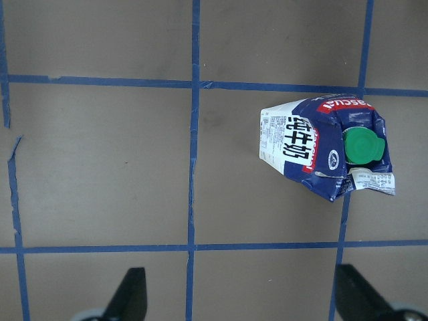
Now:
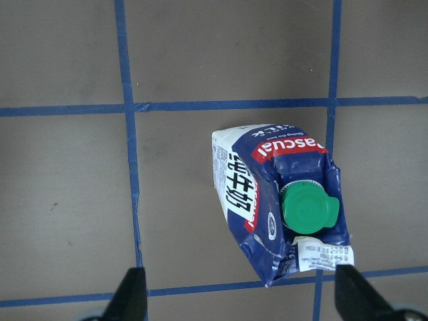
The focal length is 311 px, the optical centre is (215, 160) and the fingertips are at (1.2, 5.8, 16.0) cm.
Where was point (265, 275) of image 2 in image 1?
[329, 193]
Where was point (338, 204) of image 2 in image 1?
[384, 144]
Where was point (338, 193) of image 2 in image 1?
[384, 136]
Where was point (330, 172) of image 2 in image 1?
[377, 122]
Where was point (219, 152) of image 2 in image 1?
[273, 121]
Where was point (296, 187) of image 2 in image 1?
[354, 130]
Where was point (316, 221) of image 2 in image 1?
[368, 155]
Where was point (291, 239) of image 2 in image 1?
[348, 170]
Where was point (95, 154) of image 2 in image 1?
[164, 122]
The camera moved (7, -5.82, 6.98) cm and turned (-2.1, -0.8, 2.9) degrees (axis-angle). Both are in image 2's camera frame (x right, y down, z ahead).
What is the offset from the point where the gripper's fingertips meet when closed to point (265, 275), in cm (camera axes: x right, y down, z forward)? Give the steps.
Match in image 1: (329, 193)
Lens distortion: small
With the camera's turn undone = (329, 193) rotated by (2.1, 0.8, -2.9) degrees = (335, 176)
Parallax in y = 176 − 275 = -99 px
Pixels from centre = 176 − 160 = 16 px
Depth = (focal length × move down − pixels from centre × move ahead) ÷ parallax = (311 × (-5.82) − 16 × 6.98) ÷ (-99) = (-1810.02 − 111.68) ÷ (-99) = -1921.7 ÷ (-99) = 19.4 cm
Right of the camera = (x − centre x) × depth ÷ focal length = (265 − 215) × 19.4 ÷ 311 = 3.1 cm
Down from the camera = (y − centre y) × depth ÷ focal length = (275 − 160) × 19.4 ÷ 311 = 7.2 cm
Offset = (right, down, depth) − fingertips = (3.1, 7.2, 19.4) − (1.2, 5.8, 16.0) = (1.9, 1.4, 3.4) cm
Between the fingers? no
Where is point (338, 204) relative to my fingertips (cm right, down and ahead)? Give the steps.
Match in image 1: (384, 144)
Lens distortion: small
With the camera's turn undone = (384, 144) rotated by (2.1, 0.8, -2.9) degrees = (389, 124)
Parallax in y = 124 − 204 = -80 px
Pixels from centre = 124 − 160 = -36 px
Depth = (focal length × move down − pixels from centre × move ahead) ÷ parallax = (311 × (-5.82) − (-36) × 6.98) ÷ (-80) = (-1810.02 − (-251.28)) ÷ (-80) = -1558.74 ÷ (-80) = 19.5 cm
Right of the camera = (x − centre x) × depth ÷ focal length = (338 − 215) × 19.5 ÷ 311 = 7.7 cm
Down from the camera = (y − centre y) × depth ÷ focal length = (204 − 160) × 19.5 ÷ 311 = 2.8 cm
Offset = (right, down, depth) − fingertips = (7.7, 2.8, 19.5) − (1.2, 5.8, 16.0) = (6.5, -3.0, 3.5) cm
Between the fingers? no
